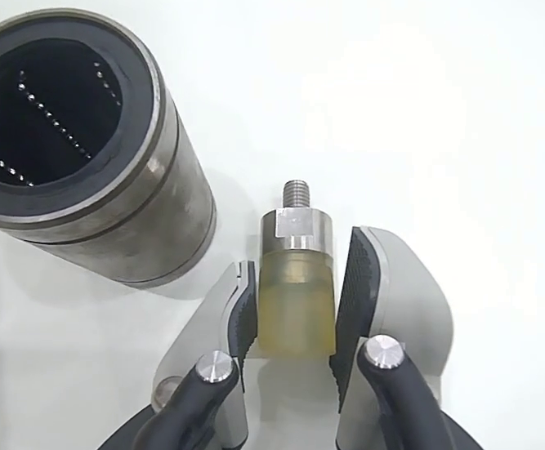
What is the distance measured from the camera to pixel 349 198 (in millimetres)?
147

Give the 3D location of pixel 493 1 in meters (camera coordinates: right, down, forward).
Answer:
(0.099, -0.100, 0.172)

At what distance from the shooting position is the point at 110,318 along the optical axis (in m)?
0.14

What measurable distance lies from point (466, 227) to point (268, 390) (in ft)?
0.30

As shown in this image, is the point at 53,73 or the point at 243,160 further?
the point at 243,160

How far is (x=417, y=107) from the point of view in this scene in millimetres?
158

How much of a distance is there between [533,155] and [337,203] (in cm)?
8.2

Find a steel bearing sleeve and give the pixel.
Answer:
(161,205)

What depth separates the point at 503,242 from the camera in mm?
141

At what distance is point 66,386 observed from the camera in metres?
0.13

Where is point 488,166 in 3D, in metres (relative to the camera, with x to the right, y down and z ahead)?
(0.084, -0.021, 0.150)

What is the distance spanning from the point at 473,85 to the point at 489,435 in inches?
5.23

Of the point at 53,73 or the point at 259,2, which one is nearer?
the point at 53,73

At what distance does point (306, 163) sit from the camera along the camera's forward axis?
5.96 inches

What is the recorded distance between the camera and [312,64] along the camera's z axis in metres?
0.16

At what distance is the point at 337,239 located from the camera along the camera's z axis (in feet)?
0.47

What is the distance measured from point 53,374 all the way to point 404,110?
0.16m

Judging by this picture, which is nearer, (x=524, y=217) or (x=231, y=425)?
(x=231, y=425)
